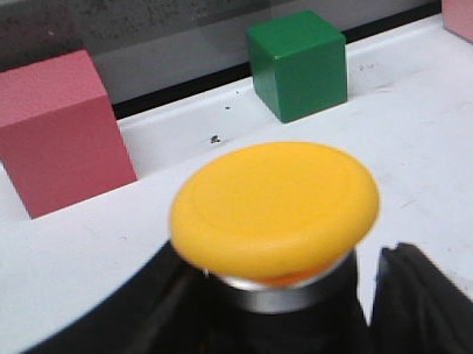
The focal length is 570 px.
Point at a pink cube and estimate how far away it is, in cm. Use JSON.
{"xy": [48, 117], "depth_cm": 28.7}
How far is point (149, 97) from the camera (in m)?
0.392
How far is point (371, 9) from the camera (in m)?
0.435
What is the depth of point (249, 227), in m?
0.094
